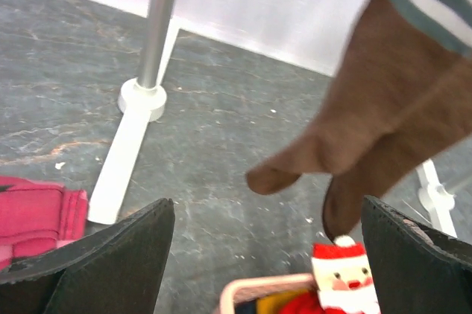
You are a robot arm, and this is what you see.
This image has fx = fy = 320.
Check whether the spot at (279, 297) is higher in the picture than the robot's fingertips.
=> No.
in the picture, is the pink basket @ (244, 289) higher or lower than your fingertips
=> Lower.
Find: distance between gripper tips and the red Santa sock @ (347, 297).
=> ~0.201 m.
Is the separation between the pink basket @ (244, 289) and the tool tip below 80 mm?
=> No.
